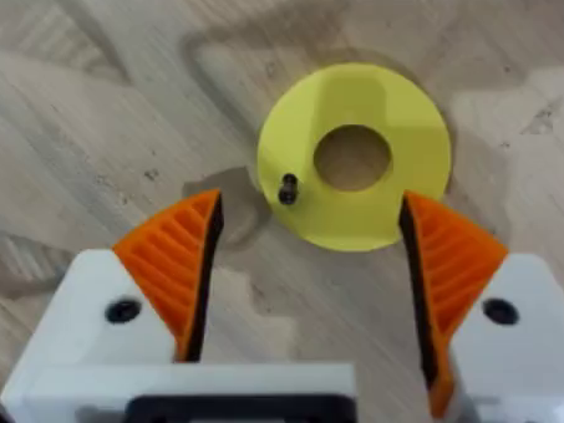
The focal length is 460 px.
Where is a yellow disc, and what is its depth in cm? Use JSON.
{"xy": [352, 93], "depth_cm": 20.5}
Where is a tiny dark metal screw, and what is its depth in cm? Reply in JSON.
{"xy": [289, 188], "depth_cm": 20.7}
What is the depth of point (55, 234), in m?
0.252
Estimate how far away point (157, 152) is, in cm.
23.4
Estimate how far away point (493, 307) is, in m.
0.145
